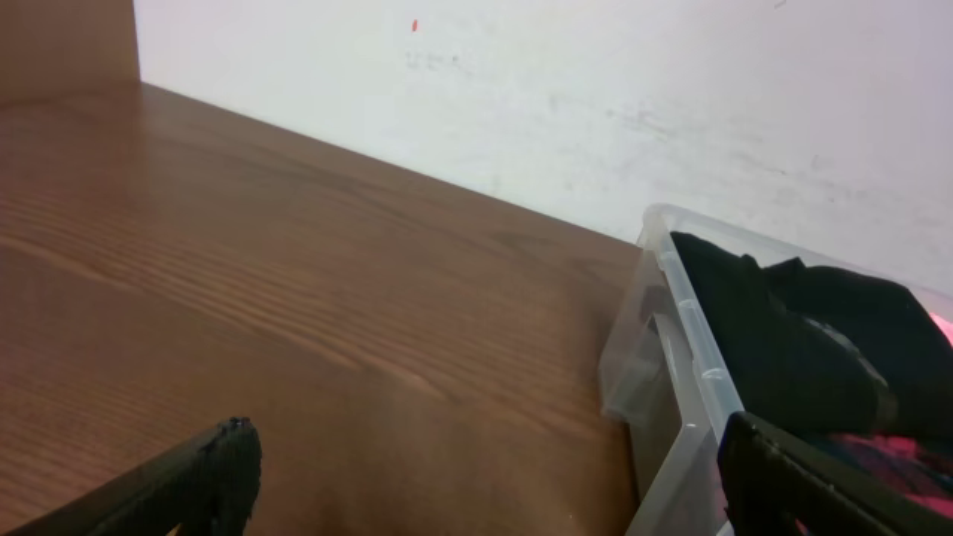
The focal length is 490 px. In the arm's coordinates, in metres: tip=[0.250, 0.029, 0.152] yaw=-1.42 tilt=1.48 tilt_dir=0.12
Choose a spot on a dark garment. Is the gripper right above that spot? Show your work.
Dark garment: at (836, 349)
Going straight down, the gripper lands: below the picture
Error right in the picture ≈ 0.208 m
Error up in the picture ≈ 0.131 m
Picture right, in the arm's axes = (cos(yaw), sin(yaw)) = (cos(-1.42), sin(-1.42)) = (0.150, -0.989)
Picture up, in the arm's axes = (-sin(yaw), cos(yaw)) = (0.989, 0.150)
Move = error right · picture right + error up · picture up = 0.208 · (0.150, -0.989) + 0.131 · (0.989, 0.150) = (0.161, -0.186) m
New position = tip + move = (0.250, 0.029) + (0.161, -0.186) = (0.411, -0.157) m
Length of the move = √(0.161² + (-0.186)²) = 0.246 m
Lined up (within 0.02 m)? 0.246 ≥ 0.02, so no
